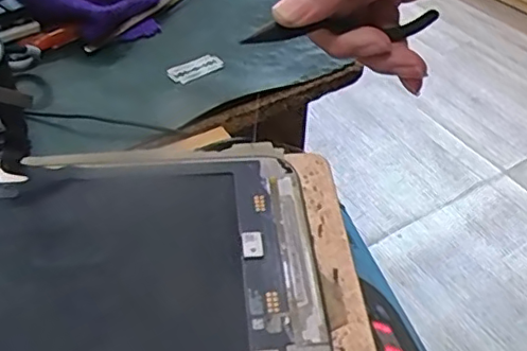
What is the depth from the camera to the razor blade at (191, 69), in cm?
46.2
